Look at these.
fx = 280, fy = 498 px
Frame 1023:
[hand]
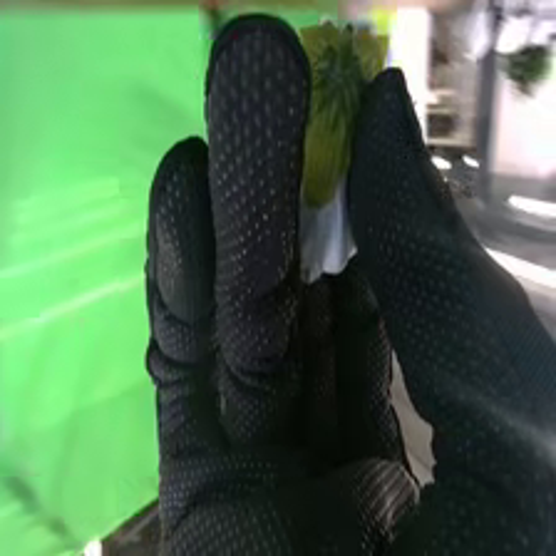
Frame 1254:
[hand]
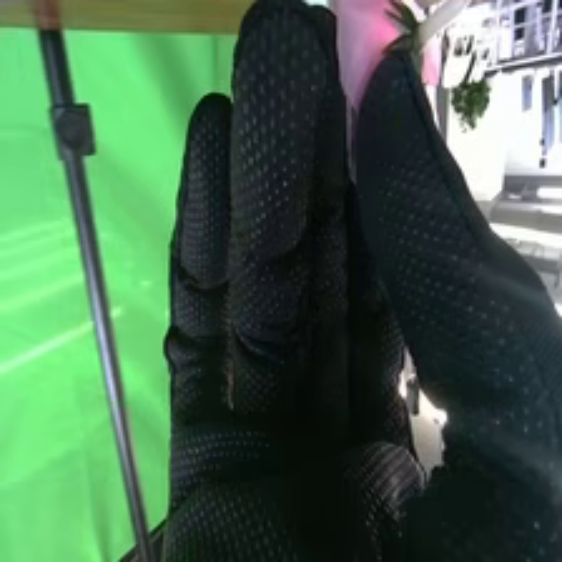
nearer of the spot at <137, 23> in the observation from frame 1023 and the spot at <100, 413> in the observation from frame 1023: the spot at <137, 23> in the observation from frame 1023
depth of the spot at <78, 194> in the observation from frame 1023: 36.4 in
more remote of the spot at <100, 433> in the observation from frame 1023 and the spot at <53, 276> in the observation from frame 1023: the spot at <100, 433> in the observation from frame 1023
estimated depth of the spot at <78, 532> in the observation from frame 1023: 43.1 in
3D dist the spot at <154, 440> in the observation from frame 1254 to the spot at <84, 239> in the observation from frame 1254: 39.3 in
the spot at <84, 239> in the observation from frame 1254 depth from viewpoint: 12.4 in
